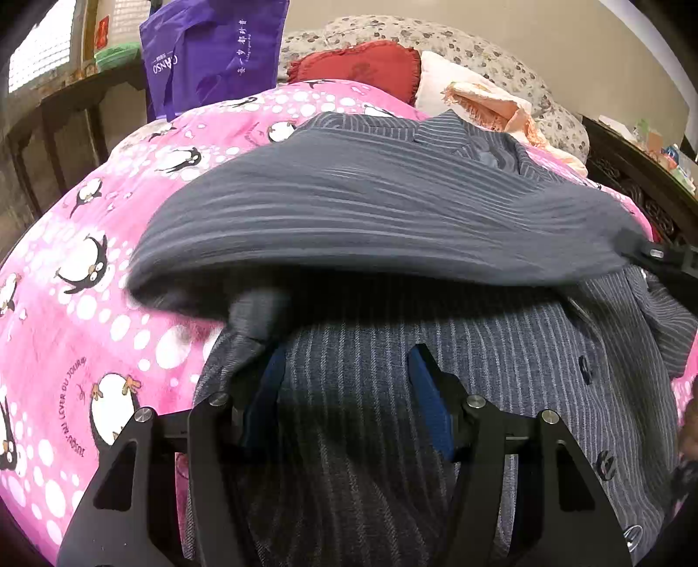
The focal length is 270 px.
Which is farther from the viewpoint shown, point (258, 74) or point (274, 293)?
point (258, 74)

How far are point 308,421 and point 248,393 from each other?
0.031 metres

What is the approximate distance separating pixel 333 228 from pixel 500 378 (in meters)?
0.100

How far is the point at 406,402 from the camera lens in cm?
9.8

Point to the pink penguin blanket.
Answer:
[66,349]

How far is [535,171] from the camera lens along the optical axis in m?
0.230

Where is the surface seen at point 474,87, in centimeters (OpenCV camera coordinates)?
(35.3, -54.0, 52.6)

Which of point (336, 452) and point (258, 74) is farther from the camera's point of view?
point (258, 74)

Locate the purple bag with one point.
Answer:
[210,57]

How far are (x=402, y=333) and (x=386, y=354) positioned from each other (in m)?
0.013

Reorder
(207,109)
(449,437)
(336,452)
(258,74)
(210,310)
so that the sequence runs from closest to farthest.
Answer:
(449,437), (336,452), (210,310), (207,109), (258,74)

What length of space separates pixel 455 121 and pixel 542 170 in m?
0.127

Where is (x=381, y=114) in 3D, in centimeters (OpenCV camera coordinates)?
(4.1, -19.3, 26.1)

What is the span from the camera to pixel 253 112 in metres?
0.256

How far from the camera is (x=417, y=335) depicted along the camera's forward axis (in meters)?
0.117

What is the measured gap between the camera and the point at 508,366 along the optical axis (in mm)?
108

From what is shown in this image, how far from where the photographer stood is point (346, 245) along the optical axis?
0.091 metres

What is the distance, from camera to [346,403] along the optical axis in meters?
0.100

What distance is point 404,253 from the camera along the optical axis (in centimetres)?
9.5
